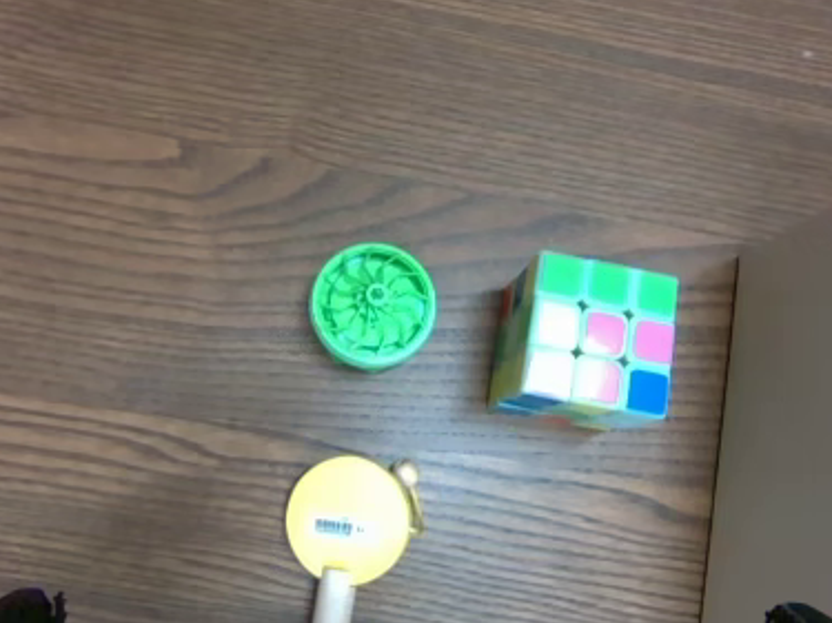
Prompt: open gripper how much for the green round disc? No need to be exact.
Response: about 51 millimeters

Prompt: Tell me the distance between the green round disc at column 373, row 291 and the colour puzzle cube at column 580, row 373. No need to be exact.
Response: about 89 millimeters

